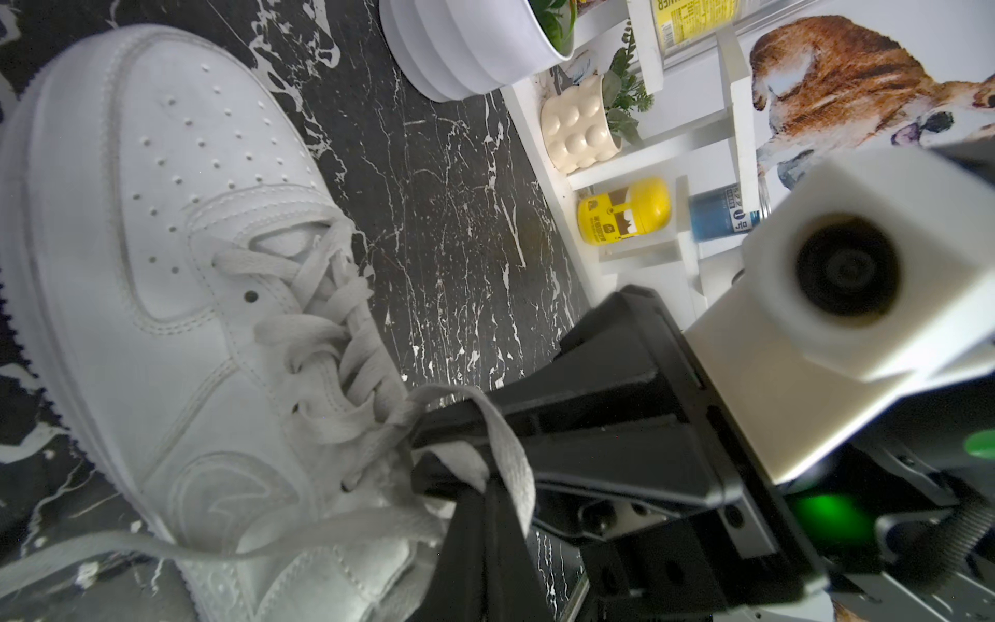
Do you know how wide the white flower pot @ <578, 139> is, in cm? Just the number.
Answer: 8
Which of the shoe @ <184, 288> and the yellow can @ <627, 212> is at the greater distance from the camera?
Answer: yellow can
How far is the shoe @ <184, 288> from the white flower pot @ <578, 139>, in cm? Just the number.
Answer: 44
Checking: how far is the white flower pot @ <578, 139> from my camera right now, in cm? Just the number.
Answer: 44
